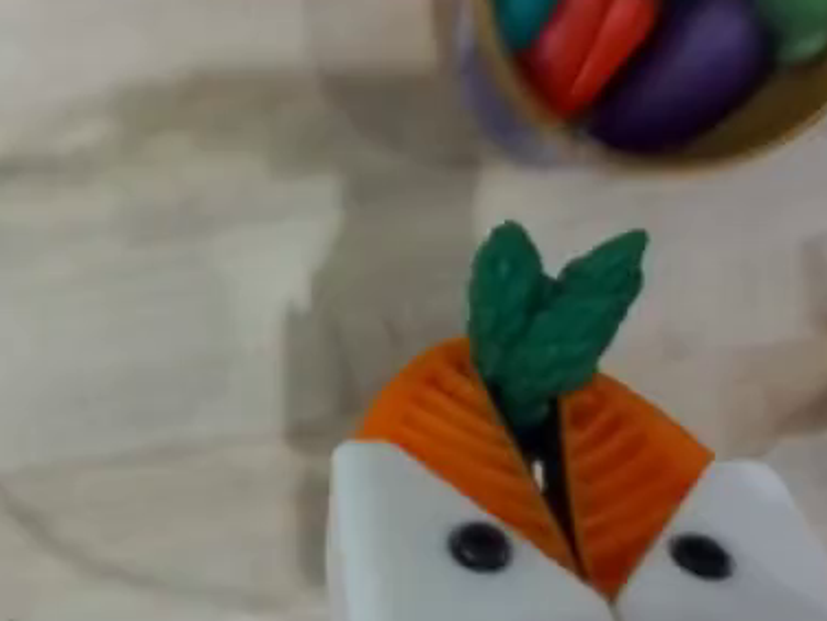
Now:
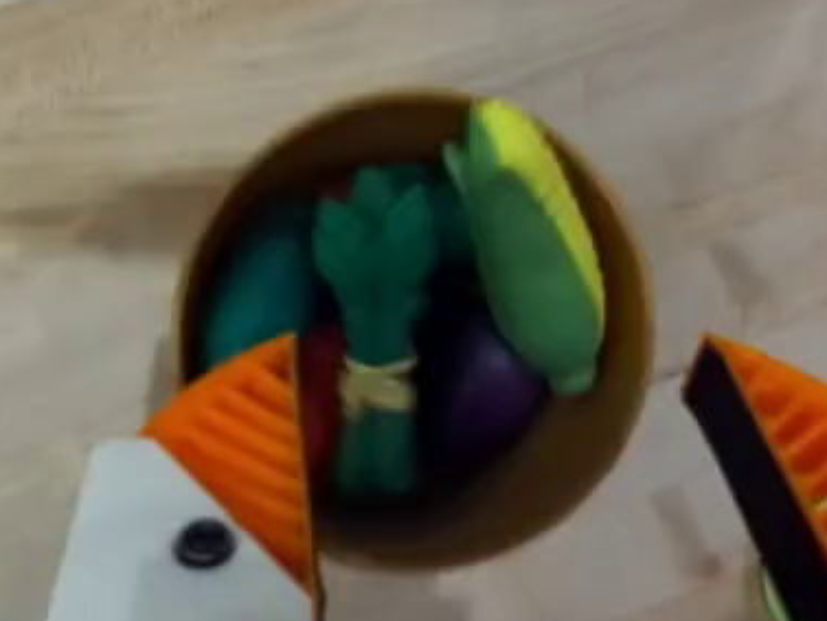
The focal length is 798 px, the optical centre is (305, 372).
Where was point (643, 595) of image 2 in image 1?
[766, 330]
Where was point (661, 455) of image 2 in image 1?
[818, 212]
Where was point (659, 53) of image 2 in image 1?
out of view
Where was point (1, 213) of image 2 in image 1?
out of view
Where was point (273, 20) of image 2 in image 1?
out of view
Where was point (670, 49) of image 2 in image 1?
out of view
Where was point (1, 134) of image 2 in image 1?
out of view
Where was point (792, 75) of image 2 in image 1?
out of view
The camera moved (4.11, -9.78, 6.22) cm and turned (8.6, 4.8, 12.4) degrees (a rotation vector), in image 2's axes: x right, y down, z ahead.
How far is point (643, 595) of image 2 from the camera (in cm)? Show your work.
Match in image 1: (766, 330)
Lens distortion: small
Corrected for the turn = (766, 330) rotated by (-8.6, -4.8, -12.4) degrees = (673, 362)
Shift in y = 362 - 595 = -233 px
Pixels from centre = 362 - 372 = -10 px
Depth = (focal length * move down - pixels from centre * move ahead) / shift = (798 * (-9.78) - (-10) * 6.22) / (-233) = (-7804.44 - (-62.2)) / (-233) = -7742.24 / (-233) = 33.2 cm
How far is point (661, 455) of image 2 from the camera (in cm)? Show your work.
Match in image 1: (818, 212)
Lens distortion: small
Corrected for the turn = (818, 212) rotated by (-8.6, -4.8, -12.4) degrees = (687, 246)
Shift in y = 246 - 455 = -209 px
Pixels from centre = 246 - 372 = -126 px
Depth = (focal length * move down - pixels from centre * move ahead) / shift = (798 * (-9.78) - (-126) * 6.22) / (-209) = (-7804.44 - (-783.72)) / (-209) = -7020.72 / (-209) = 33.6 cm
